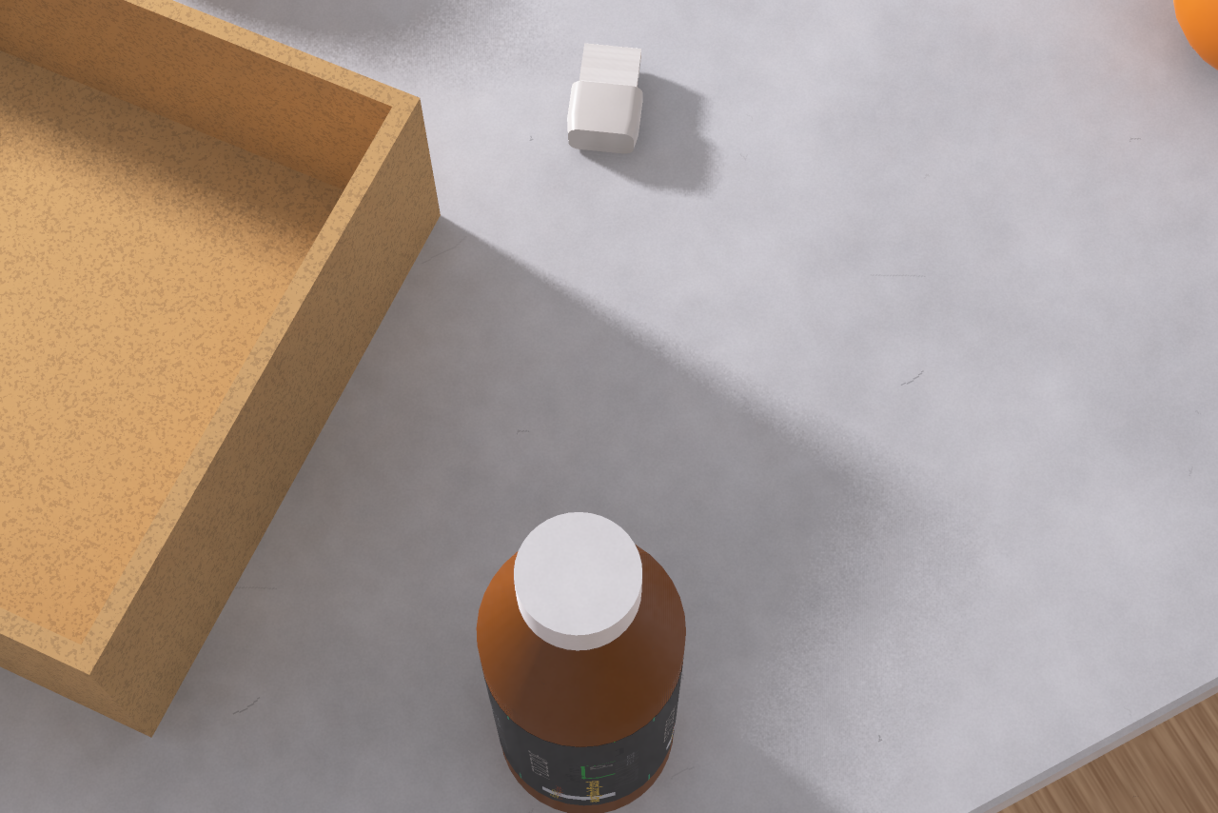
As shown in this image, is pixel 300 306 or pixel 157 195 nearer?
pixel 300 306

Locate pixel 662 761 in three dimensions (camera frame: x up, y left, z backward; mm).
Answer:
(-105, -16, -560)

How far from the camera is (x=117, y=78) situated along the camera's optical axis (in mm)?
651

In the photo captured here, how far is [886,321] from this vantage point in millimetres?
635

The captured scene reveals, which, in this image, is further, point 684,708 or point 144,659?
point 684,708

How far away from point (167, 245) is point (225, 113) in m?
0.049

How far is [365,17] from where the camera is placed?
68.3 cm

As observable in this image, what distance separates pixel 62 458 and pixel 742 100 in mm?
264

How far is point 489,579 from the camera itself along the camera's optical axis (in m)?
0.600

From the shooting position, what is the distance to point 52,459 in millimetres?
613

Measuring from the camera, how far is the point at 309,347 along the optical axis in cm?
57.6

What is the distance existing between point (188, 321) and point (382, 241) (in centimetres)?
7.9

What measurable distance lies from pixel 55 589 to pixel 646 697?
223 mm

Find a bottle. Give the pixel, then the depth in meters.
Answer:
(582, 664), 0.454 meters

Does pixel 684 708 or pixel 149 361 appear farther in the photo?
pixel 149 361

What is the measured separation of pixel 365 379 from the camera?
0.627 meters

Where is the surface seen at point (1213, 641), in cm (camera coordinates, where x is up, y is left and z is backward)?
(-7.4, -19.0, -59.2)

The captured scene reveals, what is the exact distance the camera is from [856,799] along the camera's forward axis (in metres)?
0.573
